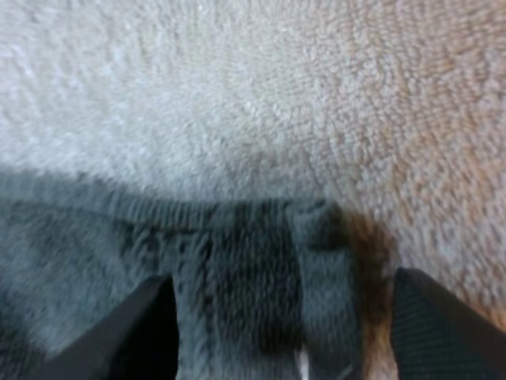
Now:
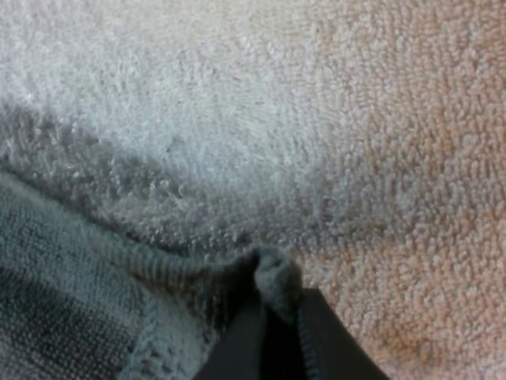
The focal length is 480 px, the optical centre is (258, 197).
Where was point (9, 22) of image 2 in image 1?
[19, 120]
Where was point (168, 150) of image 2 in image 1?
moved
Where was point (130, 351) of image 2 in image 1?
out of view
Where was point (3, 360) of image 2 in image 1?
out of view
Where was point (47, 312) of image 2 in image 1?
out of view
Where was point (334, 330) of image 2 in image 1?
on the gripper
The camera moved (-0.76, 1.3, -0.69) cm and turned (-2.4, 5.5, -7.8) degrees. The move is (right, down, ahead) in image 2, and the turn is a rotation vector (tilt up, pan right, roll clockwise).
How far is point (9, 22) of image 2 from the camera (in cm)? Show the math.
In image 1: (19, 120)
Lens distortion: small
Without the rotation = (19, 120) rotated by (2.4, -5.5, 7.8) degrees = (-29, 57)
Parallax in x = -29 - 9 = -38 px
Pixels from centre = -29 - 258 = -287 px
Depth = (focal length * move right - pixels from centre * move ahead) / parallax = (480 * (-0.76) - (-287) * (-0.69)) / (-38) = (-364.8 - 198.03) / (-38) = -562.83 / (-38) = 14.8 cm
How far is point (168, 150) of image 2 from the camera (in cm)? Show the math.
In image 1: it moved, so can't triangulate
Estimated depth ≈ 14.8 cm
